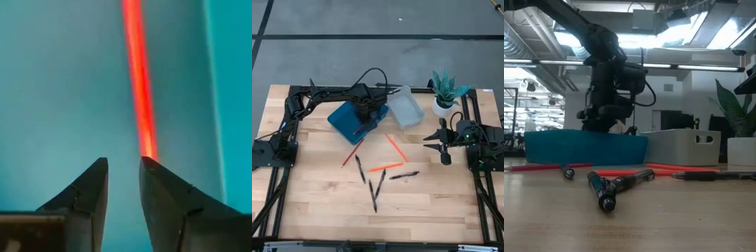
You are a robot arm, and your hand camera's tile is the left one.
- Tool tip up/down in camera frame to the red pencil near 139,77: Up
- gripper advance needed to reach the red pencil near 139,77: 1.0 inches
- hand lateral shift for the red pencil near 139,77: Right 0.3 inches
